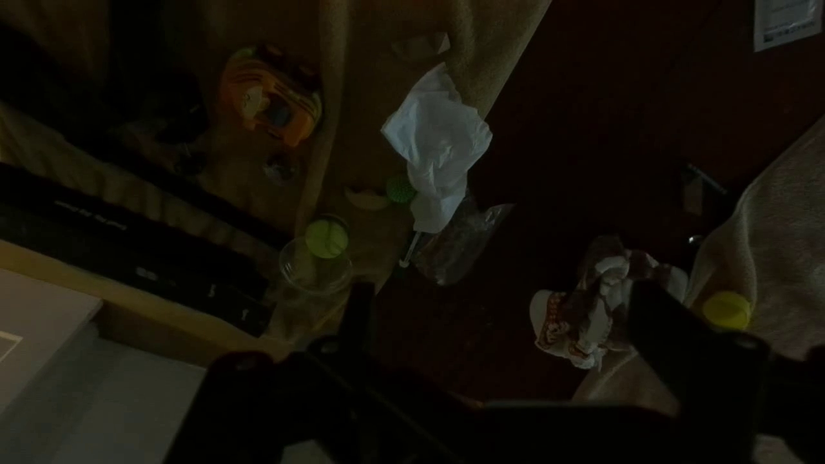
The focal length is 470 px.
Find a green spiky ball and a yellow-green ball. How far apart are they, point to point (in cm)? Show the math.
Green spiky ball: at (401, 189), depth ≈ 63.1 cm
Yellow-green ball: at (327, 238), depth ≈ 64.7 cm
Offset in the image plane ≈ 12.1 cm
Depth offset = 64.7 − 63.1 = 1.6 cm
Total distance = √(offset in the image plane² + depth offset²) = √(12.1² + 1.6²) = 12.2 cm
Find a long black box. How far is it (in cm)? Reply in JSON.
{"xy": [129, 238], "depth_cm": 67.9}
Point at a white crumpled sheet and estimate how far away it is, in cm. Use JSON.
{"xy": [442, 141], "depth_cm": 57.0}
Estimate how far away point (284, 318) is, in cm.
81.9
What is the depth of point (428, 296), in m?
0.79
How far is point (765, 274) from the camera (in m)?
0.67
